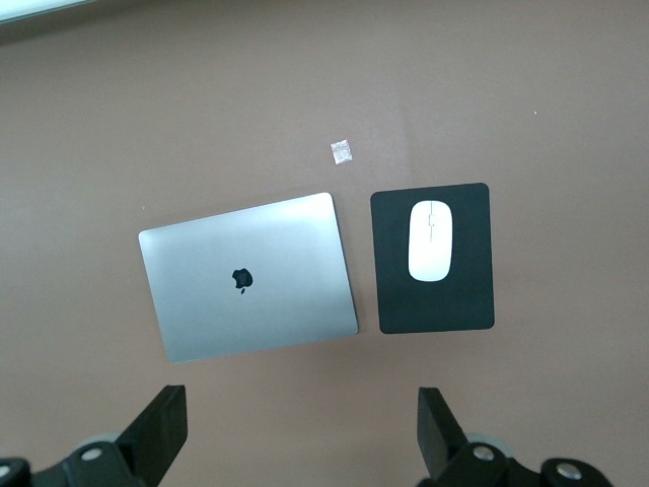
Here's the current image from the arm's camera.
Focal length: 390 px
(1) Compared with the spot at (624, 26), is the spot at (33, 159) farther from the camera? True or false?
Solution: True.
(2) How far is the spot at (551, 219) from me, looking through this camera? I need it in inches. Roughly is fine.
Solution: 21
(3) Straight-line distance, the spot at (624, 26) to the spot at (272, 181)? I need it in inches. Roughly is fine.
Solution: 20
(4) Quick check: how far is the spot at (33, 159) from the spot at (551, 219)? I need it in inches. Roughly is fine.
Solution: 31
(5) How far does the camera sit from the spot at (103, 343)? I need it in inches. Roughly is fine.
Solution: 25
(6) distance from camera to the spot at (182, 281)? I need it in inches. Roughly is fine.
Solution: 23
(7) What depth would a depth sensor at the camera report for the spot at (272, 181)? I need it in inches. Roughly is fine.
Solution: 23
